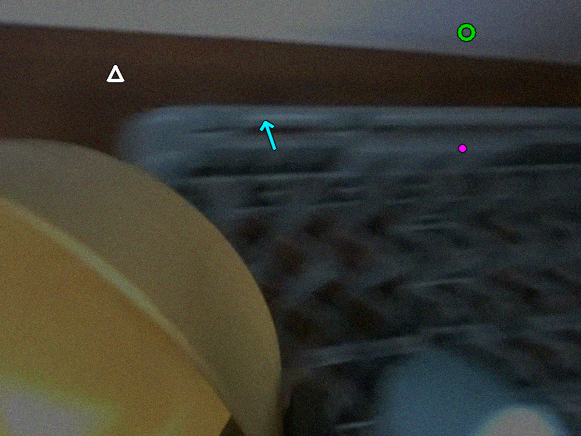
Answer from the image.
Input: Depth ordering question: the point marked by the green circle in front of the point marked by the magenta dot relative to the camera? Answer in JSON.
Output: {"estimate": false}
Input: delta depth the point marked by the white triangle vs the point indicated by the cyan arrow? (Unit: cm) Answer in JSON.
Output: {"estimate_cm": 8.0}
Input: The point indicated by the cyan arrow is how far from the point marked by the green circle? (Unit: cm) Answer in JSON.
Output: {"estimate_cm": 28.7}
